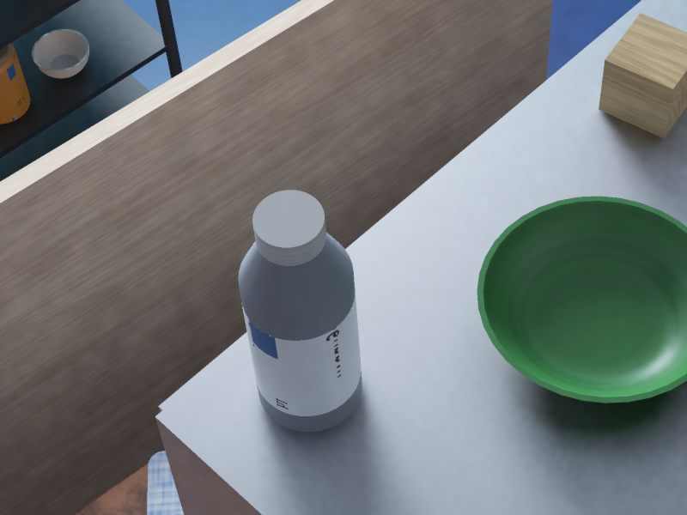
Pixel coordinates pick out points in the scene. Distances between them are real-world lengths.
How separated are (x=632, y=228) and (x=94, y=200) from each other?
0.748 m

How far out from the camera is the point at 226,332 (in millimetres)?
1740

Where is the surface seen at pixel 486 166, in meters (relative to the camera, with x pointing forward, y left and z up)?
(0.840, -0.076, 0.049)

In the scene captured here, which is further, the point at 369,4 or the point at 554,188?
the point at 369,4

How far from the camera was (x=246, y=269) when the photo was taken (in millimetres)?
681

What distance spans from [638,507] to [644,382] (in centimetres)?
6.1

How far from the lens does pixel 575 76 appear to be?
87.3 centimetres

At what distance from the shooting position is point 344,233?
1.768 m

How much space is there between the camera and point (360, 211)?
1.759 m

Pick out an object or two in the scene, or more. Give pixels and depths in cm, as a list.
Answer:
- bowl (590, 299): 78.2 cm
- bottle (300, 315): 67.3 cm

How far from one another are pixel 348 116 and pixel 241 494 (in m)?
0.924

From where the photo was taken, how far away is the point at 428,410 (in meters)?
0.755

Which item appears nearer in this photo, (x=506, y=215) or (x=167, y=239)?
(x=506, y=215)

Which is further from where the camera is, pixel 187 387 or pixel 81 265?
pixel 81 265

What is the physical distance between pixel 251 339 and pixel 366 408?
79mm

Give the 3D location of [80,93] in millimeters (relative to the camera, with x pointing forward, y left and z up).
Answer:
(2277, 379, 236)

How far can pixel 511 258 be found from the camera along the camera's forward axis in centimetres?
78.3

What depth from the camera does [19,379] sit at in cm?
154.4
